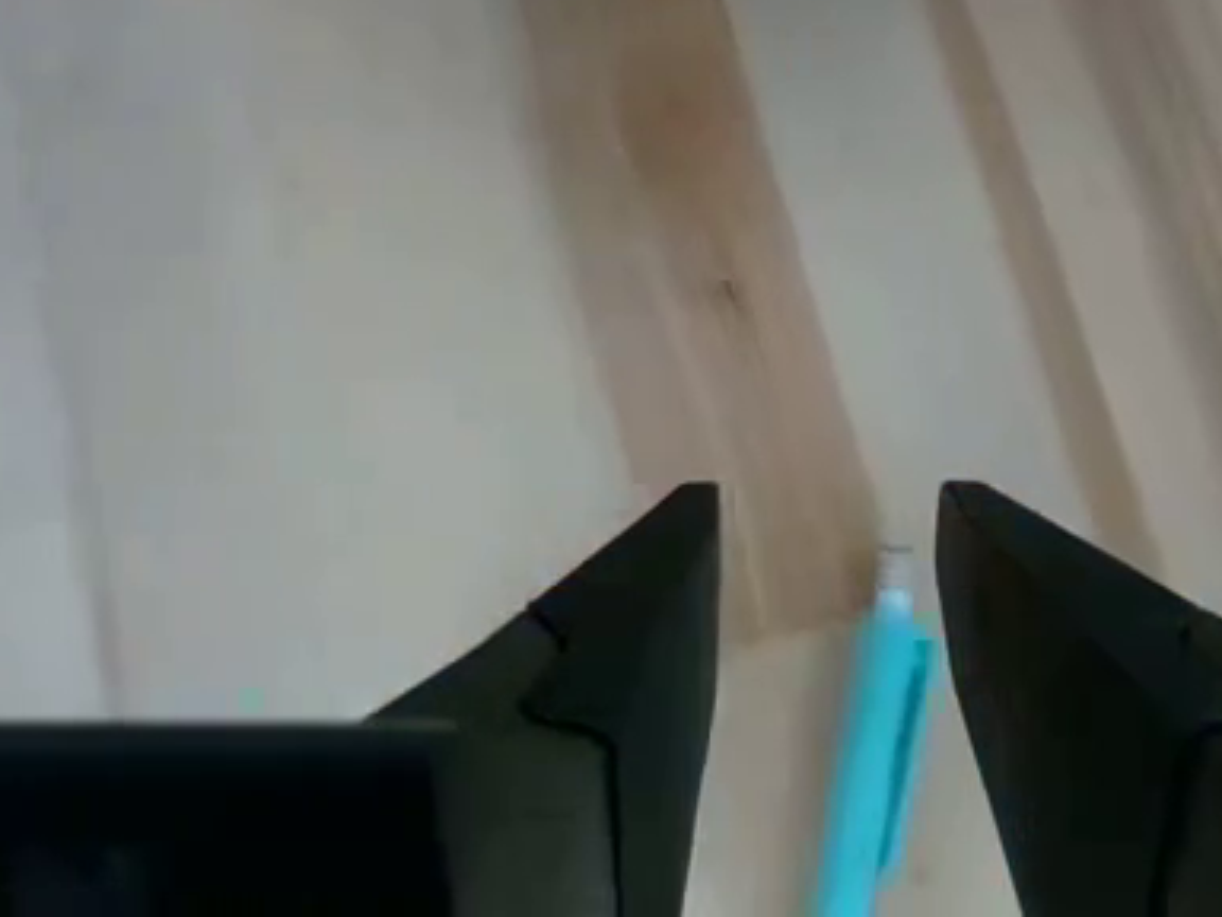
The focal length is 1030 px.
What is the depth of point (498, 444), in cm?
17.4
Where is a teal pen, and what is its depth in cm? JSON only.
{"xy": [895, 651], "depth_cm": 16.3}
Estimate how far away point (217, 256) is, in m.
0.182
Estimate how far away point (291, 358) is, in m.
0.178
